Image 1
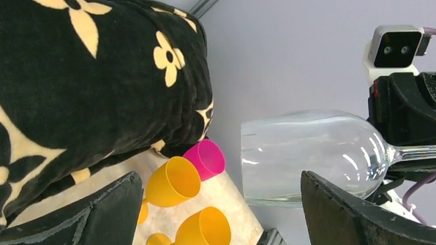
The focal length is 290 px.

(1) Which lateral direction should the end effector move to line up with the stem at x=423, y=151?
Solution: right
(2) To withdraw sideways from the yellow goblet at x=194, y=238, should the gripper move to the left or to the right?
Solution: right
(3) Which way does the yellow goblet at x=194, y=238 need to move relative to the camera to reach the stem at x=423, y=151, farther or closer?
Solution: closer
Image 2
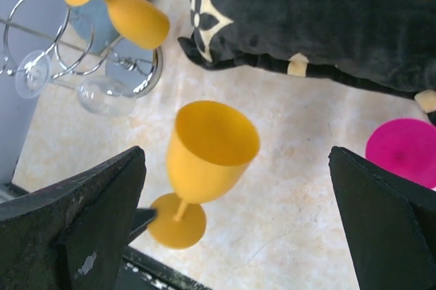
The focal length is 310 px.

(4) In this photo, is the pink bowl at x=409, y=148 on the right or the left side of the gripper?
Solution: right
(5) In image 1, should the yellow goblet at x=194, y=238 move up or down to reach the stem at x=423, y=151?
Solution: up
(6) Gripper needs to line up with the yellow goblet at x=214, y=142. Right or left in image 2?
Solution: left
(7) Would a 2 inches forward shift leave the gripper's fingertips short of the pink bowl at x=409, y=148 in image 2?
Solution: yes
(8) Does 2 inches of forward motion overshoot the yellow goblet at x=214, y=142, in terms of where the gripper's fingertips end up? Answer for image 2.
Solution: no
